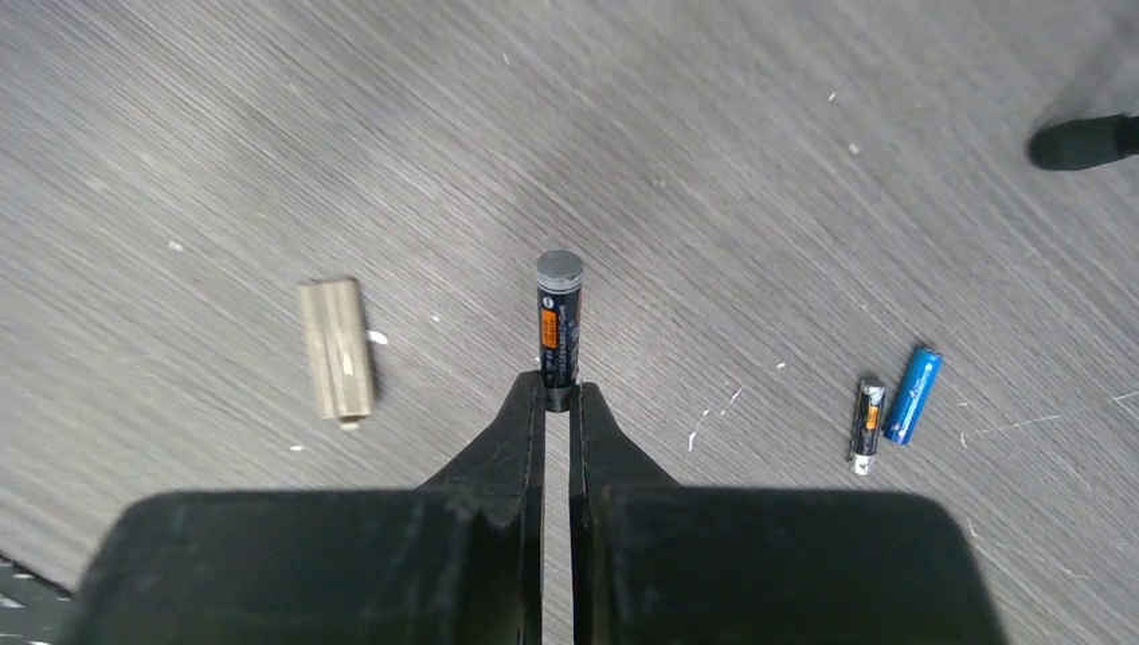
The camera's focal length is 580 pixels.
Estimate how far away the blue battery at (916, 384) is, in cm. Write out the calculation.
True size: about 4.3 cm
Opposite edges: (892, 441), (931, 350)
Size in pixels = sqrt((931 - 892)^2 + (441 - 350)^2) = 99 px
Depth = focal length * true size / size in pixels = 580 * 4.3 / 99 = 25.2 cm
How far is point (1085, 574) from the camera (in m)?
0.286
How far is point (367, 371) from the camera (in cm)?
24.0
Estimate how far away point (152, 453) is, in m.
0.250
